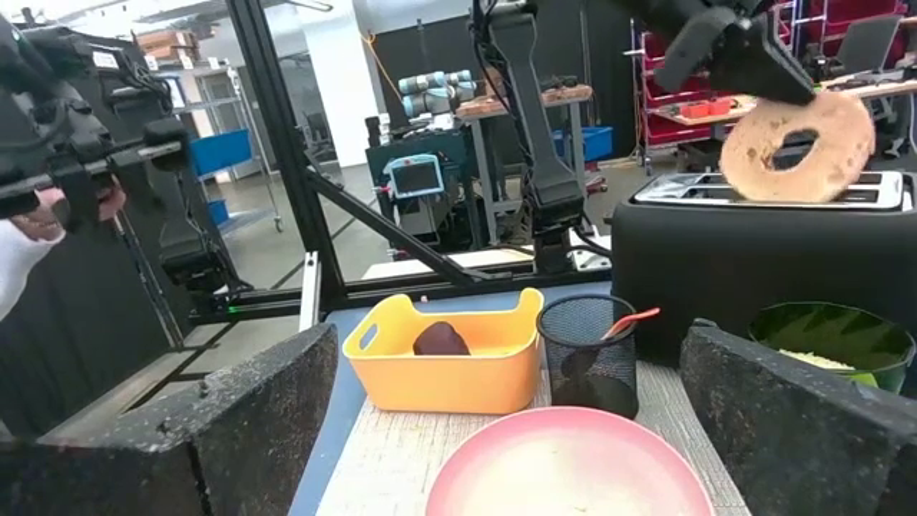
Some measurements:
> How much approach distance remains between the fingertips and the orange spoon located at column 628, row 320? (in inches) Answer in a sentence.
The remaining forward travel before the fingers are even with the orange spoon located at column 628, row 320 is 9.9 in.
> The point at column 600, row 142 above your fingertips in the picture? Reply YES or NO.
YES.
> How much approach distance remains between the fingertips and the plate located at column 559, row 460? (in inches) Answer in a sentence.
The remaining forward travel before the fingers are even with the plate located at column 559, row 460 is 7.8 in.
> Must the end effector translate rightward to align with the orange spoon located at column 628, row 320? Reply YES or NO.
YES
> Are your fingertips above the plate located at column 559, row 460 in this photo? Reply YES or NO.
YES.
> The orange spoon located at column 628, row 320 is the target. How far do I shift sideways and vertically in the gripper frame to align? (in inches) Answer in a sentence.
The alignment correction needed for the orange spoon located at column 628, row 320 in the tool frame is 5.1 in to the right and 5.0 in down.
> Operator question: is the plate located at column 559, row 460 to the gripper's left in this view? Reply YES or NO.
NO
